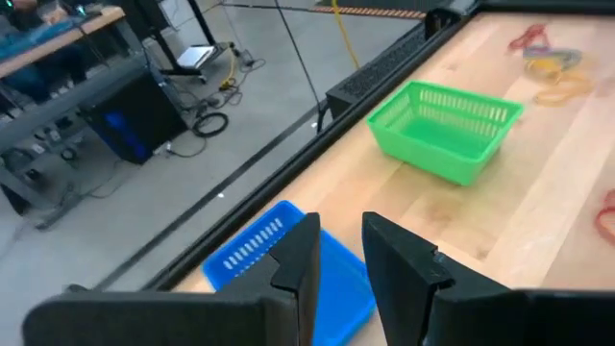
Image-frame vertical shift to point the gripper at the blue basket near <338, 286>: down
axial distance tip to the blue basket near <338, 286>: 164 mm
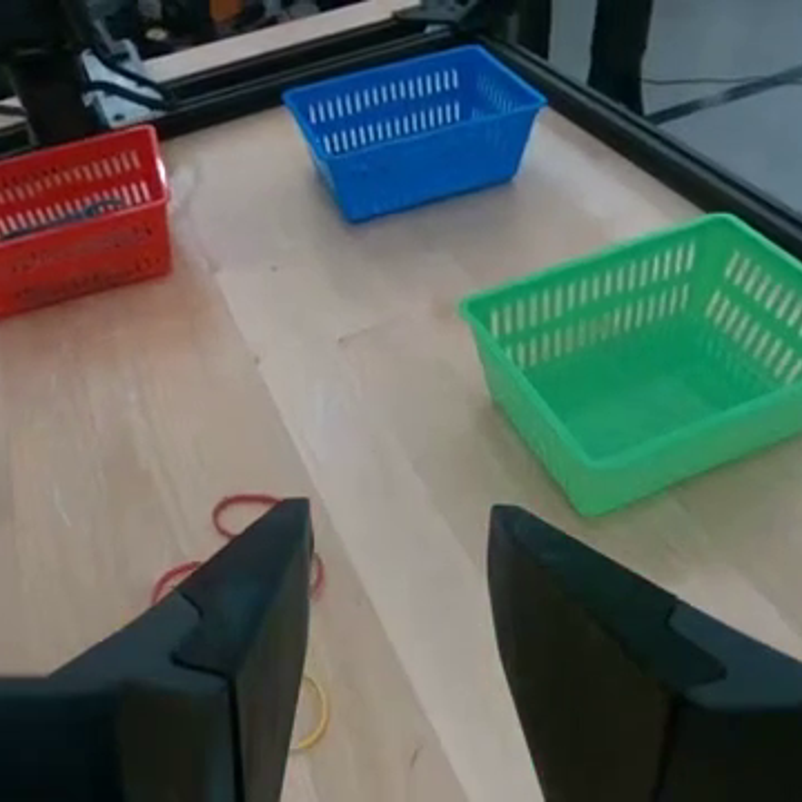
axial distance tip to the baskets near <680, 355>: 265 mm
